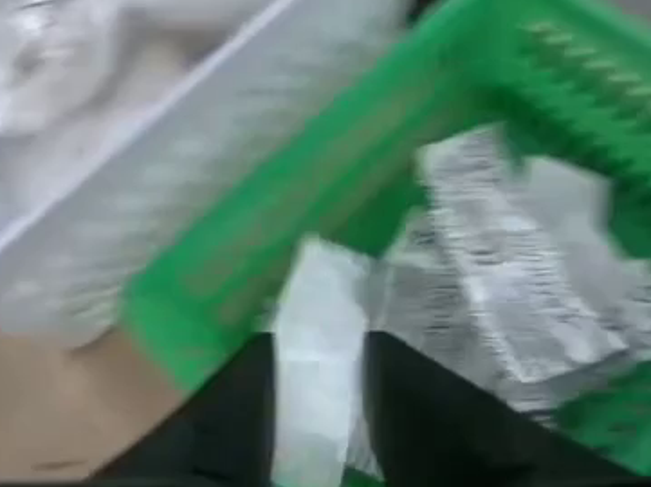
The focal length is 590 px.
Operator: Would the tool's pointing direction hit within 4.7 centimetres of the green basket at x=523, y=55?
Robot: No.
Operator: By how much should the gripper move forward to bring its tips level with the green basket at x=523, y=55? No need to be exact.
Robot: 4 inches.
